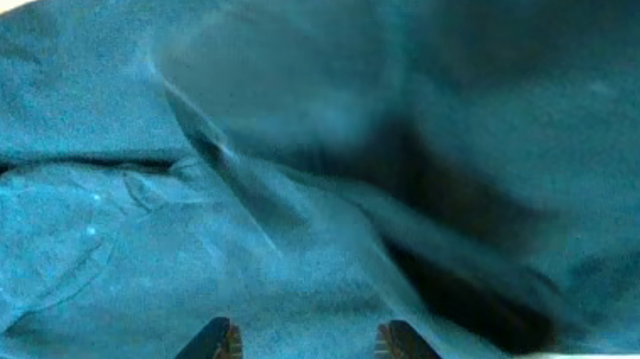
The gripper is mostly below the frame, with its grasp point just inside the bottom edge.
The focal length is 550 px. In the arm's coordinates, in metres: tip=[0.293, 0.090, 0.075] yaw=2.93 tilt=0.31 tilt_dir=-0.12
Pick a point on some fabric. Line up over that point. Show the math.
Fabric: pixel (455, 108)
Going straight down, the gripper lands at: (383, 164)
Error right in the image ≈ 0.017 m
Error up in the image ≈ 0.019 m
Image right, in the arm's axes = (cos(yaw), sin(yaw)) = (cos(2.93), sin(2.93)) = (-0.978, 0.210)
Image up, in the arm's axes = (-sin(yaw), cos(yaw)) = (-0.210, -0.978)
Move = error right × image right + error up × image up = 0.017 × (-0.978, 0.210) + 0.019 × (-0.210, -0.978) = (-0.021, -0.015) m
Target = tip + move = (0.293, 0.090) + (-0.021, -0.015) = (0.272, 0.075) m
Distance to move = √((-0.021)² + (-0.015)²) = 0.026 m
Lined up before the move (within 0.02 m)? 0.026 ≥ 0.02, so no
